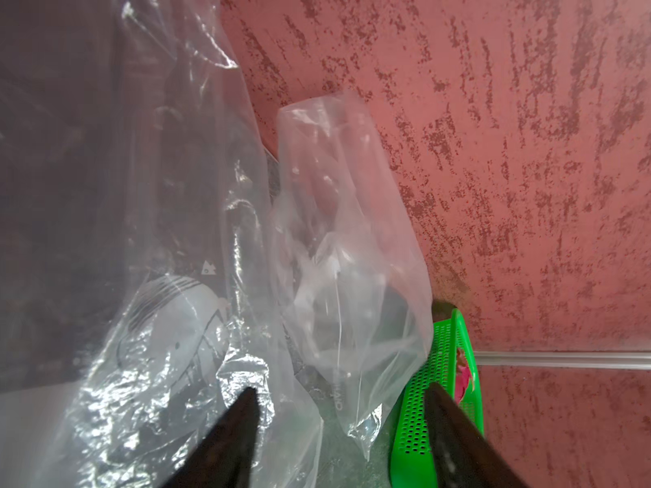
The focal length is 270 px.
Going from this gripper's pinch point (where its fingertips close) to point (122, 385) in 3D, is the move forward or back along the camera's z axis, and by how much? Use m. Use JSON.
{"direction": "forward", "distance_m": 0.076}

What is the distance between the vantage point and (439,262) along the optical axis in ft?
1.535

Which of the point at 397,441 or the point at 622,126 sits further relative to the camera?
the point at 397,441

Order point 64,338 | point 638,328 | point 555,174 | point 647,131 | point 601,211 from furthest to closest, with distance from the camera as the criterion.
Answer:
1. point 638,328
2. point 601,211
3. point 555,174
4. point 647,131
5. point 64,338

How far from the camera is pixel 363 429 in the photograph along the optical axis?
374 millimetres

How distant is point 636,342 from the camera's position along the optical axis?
2.011ft

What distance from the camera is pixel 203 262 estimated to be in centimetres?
22.6

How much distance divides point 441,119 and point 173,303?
276 mm

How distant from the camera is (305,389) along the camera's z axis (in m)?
0.296

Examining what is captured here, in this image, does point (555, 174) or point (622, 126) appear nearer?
point (622, 126)

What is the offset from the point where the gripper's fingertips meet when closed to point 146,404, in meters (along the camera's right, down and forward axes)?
(-0.117, 0.045, 0.084)

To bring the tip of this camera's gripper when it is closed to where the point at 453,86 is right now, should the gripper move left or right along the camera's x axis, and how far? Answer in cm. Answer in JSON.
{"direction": "right", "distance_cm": 10.8}

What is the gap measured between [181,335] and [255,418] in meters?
0.126

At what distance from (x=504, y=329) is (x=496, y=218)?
45.2cm

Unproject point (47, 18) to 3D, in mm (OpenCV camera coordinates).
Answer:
(-163, -125, 172)

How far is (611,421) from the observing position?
663 mm

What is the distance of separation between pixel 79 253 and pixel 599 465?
3.549 feet

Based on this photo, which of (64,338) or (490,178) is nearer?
(64,338)

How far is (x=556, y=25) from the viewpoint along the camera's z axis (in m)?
0.186

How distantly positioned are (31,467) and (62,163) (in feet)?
0.477

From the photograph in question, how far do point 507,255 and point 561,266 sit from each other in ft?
0.291

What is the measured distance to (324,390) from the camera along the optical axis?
0.321m

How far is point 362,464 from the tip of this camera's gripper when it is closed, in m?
0.349

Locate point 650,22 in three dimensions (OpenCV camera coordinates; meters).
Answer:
(0.223, -0.142, 0.173)

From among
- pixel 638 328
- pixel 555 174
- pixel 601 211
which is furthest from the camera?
pixel 638 328

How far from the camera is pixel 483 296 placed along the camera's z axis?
538mm

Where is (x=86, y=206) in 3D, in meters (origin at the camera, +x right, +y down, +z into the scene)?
(-0.141, -0.021, 0.172)
